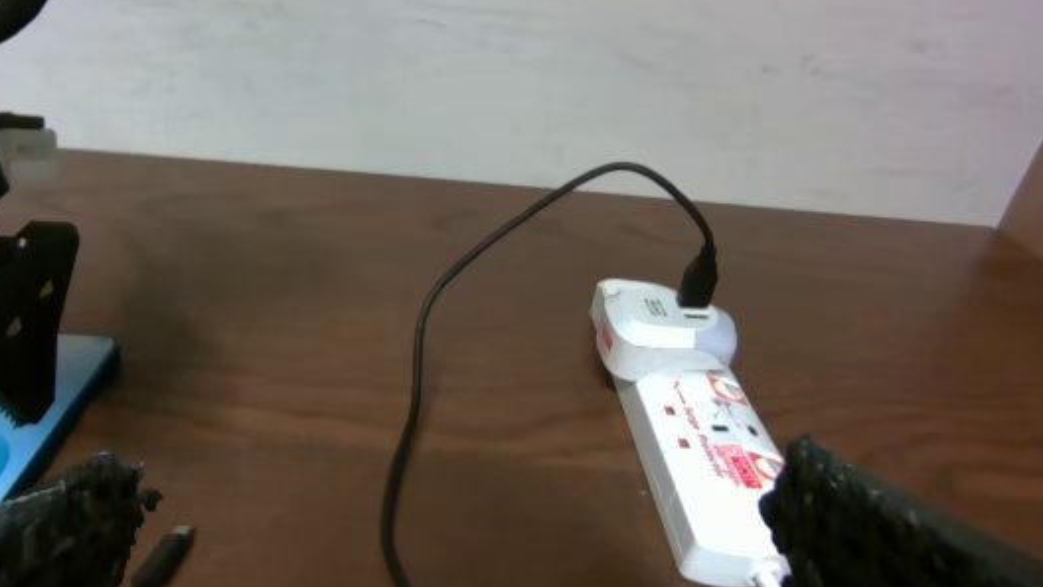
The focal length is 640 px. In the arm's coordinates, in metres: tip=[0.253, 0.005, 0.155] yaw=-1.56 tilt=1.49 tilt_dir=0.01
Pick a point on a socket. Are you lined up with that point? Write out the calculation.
Socket: pixel (706, 443)
Spot straight below the gripper: below the picture
Gap right in the picture ≈ 0.132 m
Gap up in the picture ≈ 0.163 m
Picture right, in the arm's axes = (cos(yaw), sin(yaw)) = (cos(-1.56), sin(-1.56)) = (0.011, -1.000)
Picture up, in the arm's axes = (-sin(yaw), cos(yaw)) = (1.000, 0.011)
Move = gap right * picture right + gap up * picture up = 0.132 * (0.011, -1.000) + 0.163 * (1.000, 0.011) = (0.164, -0.130) m
New position = tip + move = (0.253, 0.005) + (0.164, -0.130) = (0.417, -0.125) m
Distance to move = sqrt(0.164^2 + (-0.130)^2) = 0.209 m
Lined up (within 0.02 m)? 0.209 >= 0.02, so no
